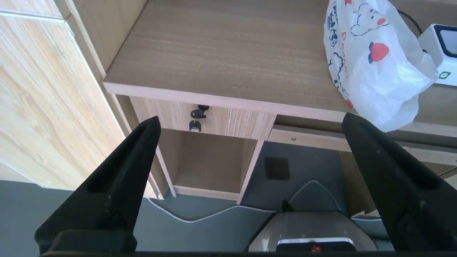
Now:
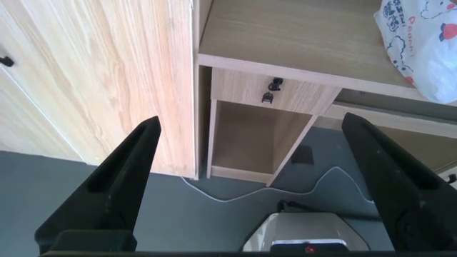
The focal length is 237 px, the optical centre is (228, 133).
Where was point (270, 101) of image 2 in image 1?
[199, 129]
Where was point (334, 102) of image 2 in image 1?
[275, 127]
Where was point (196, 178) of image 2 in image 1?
[161, 198]
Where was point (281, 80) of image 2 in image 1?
[206, 107]
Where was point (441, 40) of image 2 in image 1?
[370, 62]
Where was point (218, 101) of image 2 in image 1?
hidden
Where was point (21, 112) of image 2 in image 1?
out of view
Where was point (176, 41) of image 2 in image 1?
[72, 69]
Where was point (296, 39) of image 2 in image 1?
[225, 58]
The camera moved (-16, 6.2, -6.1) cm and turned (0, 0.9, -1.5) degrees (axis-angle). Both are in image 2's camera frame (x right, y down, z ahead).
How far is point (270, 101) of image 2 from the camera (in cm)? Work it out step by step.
In image 1: (199, 129)
Lens distortion: small
Corrected for the turn = (199, 129) rotated by (0, -0.9, 1.5) degrees = (195, 128)
Disparity in x = 195 - 270 = -75 px
Pixels from centre = 195 - 228 = -33 px
Depth = (focal length * move right - pixels from centre * move ahead) / disparity = (237 * (-16) - (-33) * (-6.1)) / (-75) = (-3792 - 201.3) / (-75) = -3993.3 / (-75) = 53.2 cm
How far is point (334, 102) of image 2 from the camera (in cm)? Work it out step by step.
In image 1: (275, 127)
Lens distortion: small
Corrected for the turn = (275, 127) rotated by (0, -0.9, 1.5) degrees = (271, 128)
Disparity in x = 271 - 334 = -63 px
Pixels from centre = 271 - 228 = 43 px
Depth = (focal length * move right - pixels from centre * move ahead) / disparity = (237 * (-16) - 43 * (-6.1)) / (-63) = (-3792 - (-262.3)) / (-63) = -3529.7 / (-63) = 56.0 cm
